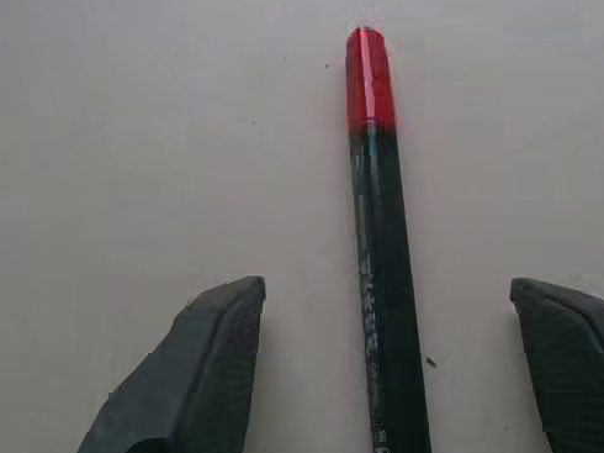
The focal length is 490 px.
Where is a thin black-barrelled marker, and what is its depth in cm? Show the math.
Pixel: (383, 316)
Opposite edges: (359, 275), (411, 271)
Span in the image = sqrt((411 - 359)^2 + (275 - 271)^2) = 52 px
Actual span: about 1.1 cm
Distance = focal length * actual span / span in the image = 490 * 1.1 / 52 = 10.4 cm
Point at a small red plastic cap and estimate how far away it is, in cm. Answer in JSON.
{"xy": [367, 77], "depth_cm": 11.6}
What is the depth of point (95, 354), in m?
0.10
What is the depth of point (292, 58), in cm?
13.3
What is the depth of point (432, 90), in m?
0.13
